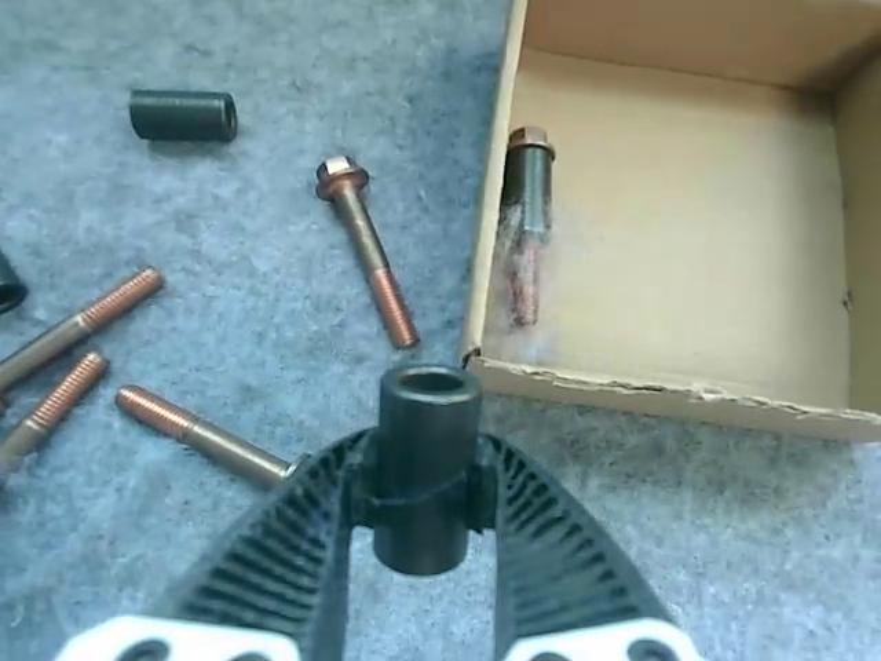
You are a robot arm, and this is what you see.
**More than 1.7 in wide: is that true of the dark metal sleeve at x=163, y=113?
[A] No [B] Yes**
[A]

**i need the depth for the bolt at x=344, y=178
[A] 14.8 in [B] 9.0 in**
[B]

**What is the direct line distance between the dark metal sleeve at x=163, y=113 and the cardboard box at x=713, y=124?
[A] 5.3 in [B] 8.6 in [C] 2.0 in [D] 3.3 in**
[B]

